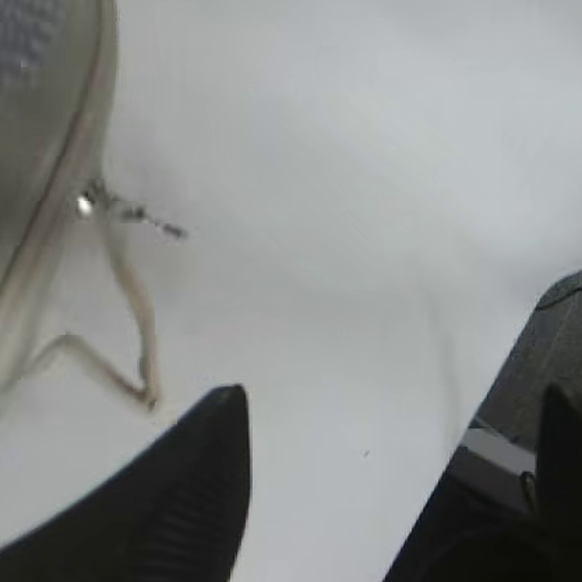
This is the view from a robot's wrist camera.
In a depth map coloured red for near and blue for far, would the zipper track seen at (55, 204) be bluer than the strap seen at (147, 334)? No.
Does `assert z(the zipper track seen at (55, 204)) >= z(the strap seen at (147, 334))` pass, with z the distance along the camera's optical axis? No.
